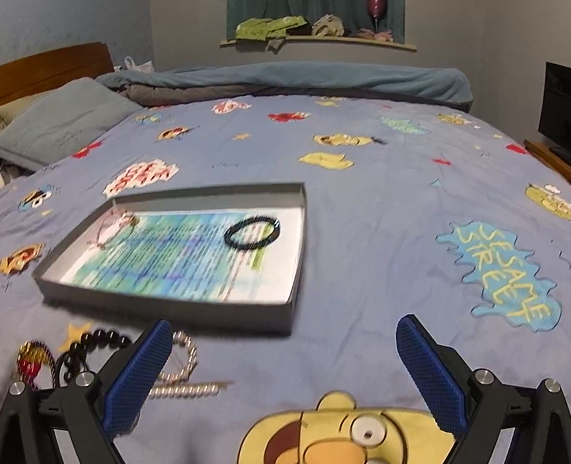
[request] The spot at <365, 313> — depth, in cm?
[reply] Around 20.8 cm.
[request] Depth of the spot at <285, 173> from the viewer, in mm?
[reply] Approximately 447 mm.
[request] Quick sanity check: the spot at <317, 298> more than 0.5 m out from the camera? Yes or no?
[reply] No
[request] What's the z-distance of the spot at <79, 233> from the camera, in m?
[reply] Estimated at 0.303 m.
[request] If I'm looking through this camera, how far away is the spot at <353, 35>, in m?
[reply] Depth: 2.018 m.
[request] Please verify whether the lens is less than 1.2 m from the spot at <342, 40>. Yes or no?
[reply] No
